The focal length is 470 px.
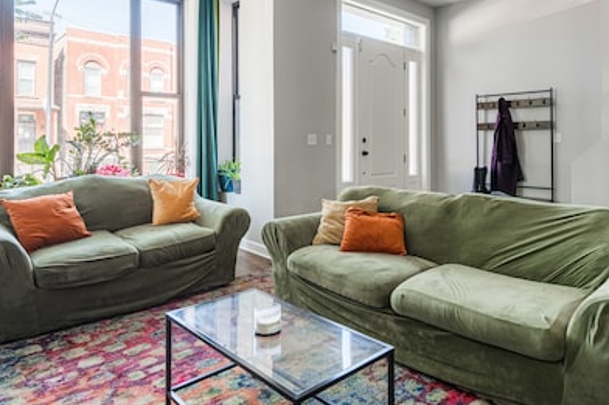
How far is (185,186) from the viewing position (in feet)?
13.0

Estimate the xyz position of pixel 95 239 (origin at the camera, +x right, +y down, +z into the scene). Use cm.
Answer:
(-140, 24, 337)

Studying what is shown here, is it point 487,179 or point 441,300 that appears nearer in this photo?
point 441,300

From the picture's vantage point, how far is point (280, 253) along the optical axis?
3121mm

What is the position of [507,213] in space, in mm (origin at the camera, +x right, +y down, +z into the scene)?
(1145, 60, 2555)

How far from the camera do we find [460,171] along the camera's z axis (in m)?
5.83

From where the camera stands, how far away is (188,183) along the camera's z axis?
398cm

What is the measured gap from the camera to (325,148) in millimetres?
4818

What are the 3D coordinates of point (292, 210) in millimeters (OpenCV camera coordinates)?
(-96, 65, 4619)

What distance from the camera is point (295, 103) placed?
4.54m

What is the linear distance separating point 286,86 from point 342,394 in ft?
10.0

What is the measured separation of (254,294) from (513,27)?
15.0 ft

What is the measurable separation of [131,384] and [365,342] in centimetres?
120

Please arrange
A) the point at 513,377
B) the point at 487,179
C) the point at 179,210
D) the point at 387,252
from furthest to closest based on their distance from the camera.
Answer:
the point at 487,179
the point at 179,210
the point at 387,252
the point at 513,377

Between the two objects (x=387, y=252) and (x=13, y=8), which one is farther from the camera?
(x=13, y=8)

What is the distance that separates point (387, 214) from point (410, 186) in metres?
3.10

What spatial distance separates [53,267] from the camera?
9.54 ft

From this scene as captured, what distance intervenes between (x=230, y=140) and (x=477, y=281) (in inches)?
142

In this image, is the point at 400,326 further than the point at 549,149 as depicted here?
No

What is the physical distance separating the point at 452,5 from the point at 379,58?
4.51ft

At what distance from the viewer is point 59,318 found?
2.99 m

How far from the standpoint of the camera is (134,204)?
3.87 metres

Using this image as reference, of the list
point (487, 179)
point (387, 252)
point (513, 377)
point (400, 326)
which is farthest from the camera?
point (487, 179)
